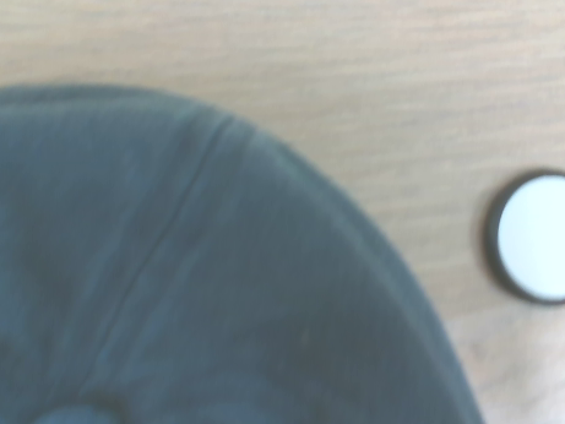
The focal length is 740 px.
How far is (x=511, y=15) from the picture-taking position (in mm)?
191

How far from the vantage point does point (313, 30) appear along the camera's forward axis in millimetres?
186

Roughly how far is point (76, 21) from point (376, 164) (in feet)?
0.266

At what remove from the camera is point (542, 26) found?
0.629ft

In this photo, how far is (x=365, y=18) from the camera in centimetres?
18.7

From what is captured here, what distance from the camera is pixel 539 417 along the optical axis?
188 millimetres

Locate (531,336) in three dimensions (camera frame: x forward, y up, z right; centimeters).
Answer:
(18.9, -3.1, 6.3)

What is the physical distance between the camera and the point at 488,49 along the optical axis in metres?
0.190

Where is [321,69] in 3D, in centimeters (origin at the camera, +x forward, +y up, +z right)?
(18.6, 3.6, 1.0)

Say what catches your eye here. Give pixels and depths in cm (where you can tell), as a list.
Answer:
- small round white tag (553,238): 18.6 cm
- cap (139,318)

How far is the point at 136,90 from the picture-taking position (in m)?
0.181

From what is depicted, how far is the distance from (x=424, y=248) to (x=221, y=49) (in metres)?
0.071

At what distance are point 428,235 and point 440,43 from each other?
0.163 ft

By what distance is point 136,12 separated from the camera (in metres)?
0.182

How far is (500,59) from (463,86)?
0.041 feet
